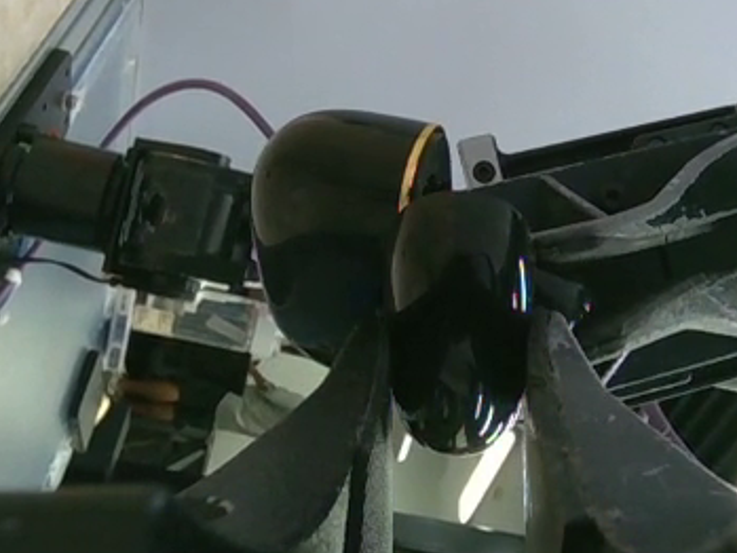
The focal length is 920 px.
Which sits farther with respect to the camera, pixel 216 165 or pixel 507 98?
pixel 507 98

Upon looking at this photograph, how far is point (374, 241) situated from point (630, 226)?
0.201 ft

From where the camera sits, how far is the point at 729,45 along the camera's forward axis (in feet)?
2.55

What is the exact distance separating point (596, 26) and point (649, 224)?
25.87 inches

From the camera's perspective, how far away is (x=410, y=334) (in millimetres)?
127

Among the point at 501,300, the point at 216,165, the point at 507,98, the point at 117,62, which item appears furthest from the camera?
the point at 507,98

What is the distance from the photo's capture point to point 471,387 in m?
0.13

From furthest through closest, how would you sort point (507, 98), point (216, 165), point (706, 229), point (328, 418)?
point (507, 98) > point (216, 165) > point (706, 229) > point (328, 418)

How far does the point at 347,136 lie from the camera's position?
0.14 m

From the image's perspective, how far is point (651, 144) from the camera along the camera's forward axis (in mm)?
232

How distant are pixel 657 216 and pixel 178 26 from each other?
0.72 meters

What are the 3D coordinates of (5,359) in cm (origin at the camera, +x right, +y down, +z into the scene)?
(-25.5, 5.8, 68.4)

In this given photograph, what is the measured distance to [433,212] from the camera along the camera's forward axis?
0.413 feet

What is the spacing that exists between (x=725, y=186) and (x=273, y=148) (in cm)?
11.9

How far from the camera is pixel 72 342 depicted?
911 mm

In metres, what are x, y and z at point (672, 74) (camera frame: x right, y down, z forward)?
(0.280, -0.185, 0.804)

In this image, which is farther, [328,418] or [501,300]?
[501,300]

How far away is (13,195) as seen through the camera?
54.8cm

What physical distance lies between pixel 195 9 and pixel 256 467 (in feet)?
2.58

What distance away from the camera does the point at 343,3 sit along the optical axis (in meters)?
0.80

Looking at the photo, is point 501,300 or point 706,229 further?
point 706,229

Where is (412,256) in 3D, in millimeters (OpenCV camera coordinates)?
(6, -3, 125)

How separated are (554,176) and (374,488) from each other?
14.5cm
